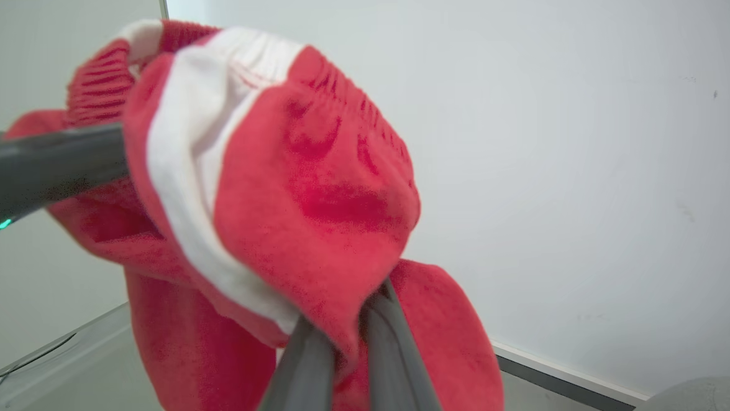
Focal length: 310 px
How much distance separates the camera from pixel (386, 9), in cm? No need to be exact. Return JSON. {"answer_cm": 58}
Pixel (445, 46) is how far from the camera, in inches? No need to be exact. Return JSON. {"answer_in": 21}
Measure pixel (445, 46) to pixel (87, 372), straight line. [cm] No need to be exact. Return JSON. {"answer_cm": 100}
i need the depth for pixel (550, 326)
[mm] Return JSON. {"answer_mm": 582}
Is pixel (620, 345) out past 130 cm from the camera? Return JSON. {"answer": false}
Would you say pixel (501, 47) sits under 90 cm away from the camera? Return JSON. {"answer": true}
